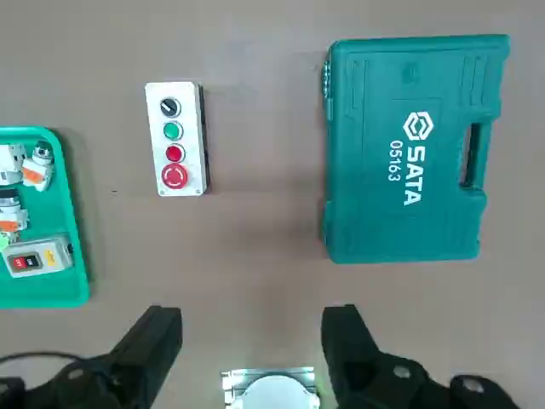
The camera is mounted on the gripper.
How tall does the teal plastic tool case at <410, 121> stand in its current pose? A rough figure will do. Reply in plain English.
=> Its top is 3 inches up.
